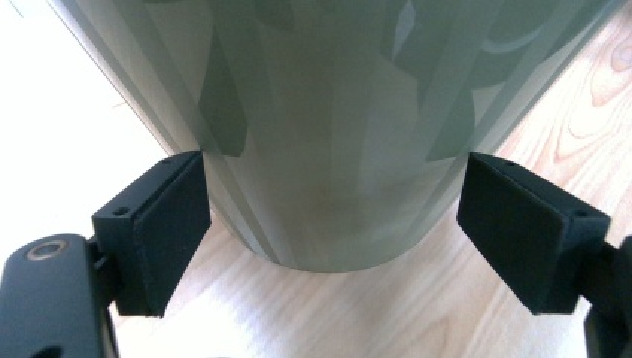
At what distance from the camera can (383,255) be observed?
0.557 ft

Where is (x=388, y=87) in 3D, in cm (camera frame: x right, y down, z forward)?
(1.7, -2.1, 7.4)

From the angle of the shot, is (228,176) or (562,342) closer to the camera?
(228,176)

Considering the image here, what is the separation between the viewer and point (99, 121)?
254 mm

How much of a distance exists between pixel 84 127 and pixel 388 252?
24.6cm

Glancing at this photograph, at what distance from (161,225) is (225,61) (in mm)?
40

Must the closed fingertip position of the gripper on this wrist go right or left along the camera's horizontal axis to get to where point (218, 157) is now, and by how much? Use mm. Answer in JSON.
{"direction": "left", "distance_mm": 33}

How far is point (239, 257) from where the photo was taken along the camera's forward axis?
186 mm

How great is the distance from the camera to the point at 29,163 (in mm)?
232

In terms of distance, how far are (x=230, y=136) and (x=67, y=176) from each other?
0.20 meters

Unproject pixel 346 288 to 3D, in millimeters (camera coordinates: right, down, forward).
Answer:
(16, 59, 174)

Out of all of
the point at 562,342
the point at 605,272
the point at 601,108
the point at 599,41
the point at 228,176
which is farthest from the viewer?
the point at 599,41

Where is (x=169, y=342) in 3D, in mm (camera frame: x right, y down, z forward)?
(-74, 82, 161)

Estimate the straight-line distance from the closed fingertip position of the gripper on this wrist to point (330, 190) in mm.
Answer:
8

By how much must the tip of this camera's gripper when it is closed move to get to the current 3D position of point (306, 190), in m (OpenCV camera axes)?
(-0.008, 0.008, 0.001)

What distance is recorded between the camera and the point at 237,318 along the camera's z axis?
0.547 ft

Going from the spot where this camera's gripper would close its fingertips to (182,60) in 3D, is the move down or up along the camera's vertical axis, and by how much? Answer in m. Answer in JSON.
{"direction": "up", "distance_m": 0.023}

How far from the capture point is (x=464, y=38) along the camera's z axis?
2.61 inches

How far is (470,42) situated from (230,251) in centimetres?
16.2

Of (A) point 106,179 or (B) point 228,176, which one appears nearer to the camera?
(B) point 228,176

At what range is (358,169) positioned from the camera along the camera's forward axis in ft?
0.33

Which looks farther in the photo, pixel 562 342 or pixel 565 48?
pixel 562 342

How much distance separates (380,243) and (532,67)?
97 millimetres

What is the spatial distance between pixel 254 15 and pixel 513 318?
18.2cm

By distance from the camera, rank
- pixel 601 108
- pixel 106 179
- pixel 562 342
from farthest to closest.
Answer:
pixel 601 108 > pixel 106 179 > pixel 562 342

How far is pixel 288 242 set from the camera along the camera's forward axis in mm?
147

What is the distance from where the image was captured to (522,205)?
0.08 meters
